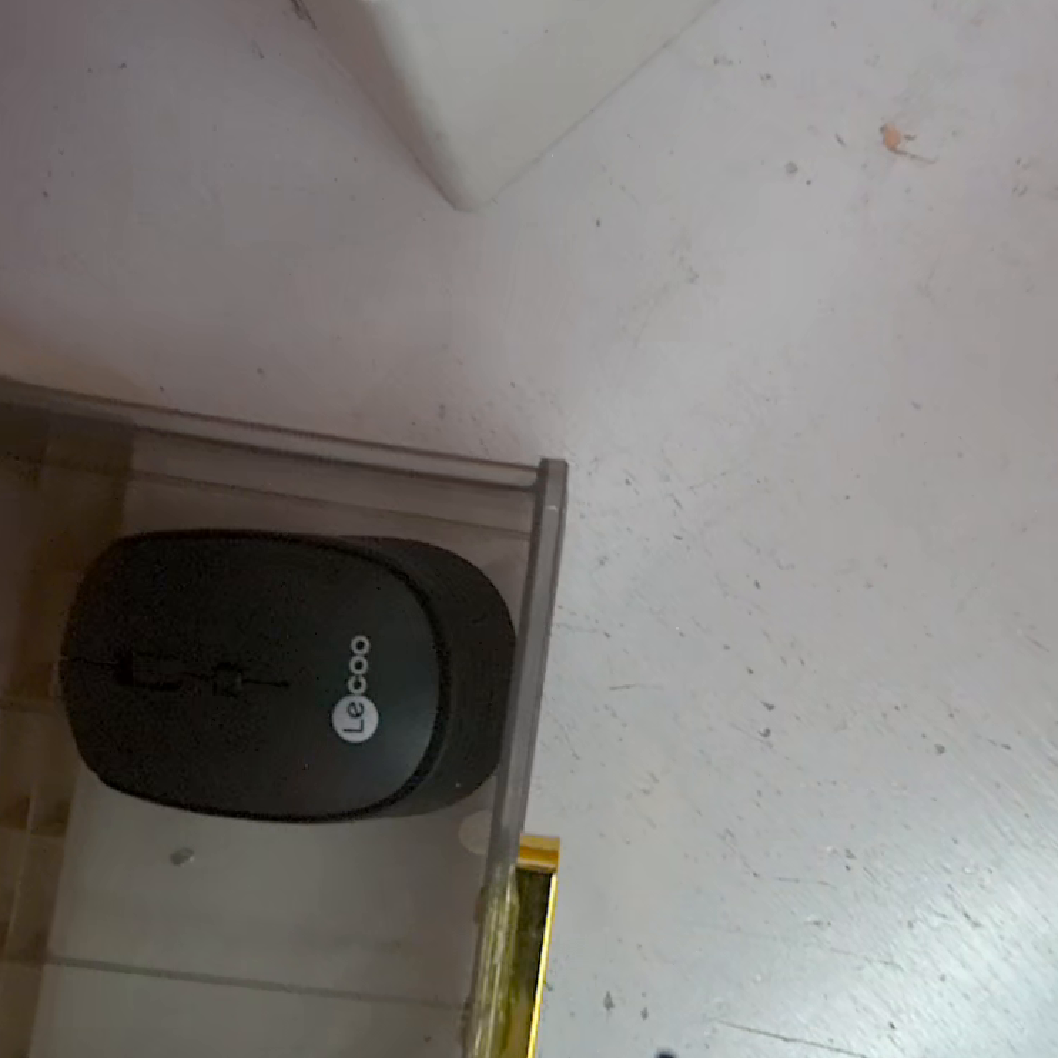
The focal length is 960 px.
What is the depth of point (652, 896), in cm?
24.7
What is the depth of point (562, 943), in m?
0.246
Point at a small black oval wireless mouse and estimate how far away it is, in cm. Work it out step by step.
Location: (287, 679)
Edges: (278, 820), (293, 535)
Span in pixels = √((293 − 278)² + (820 − 535)²) = 285 px
Physical span ≈ 5.7 cm
Depth = focal length × physical span / span in pixels = 960 × 5.7 / 285 = 19.2 cm
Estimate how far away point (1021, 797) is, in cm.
25.0
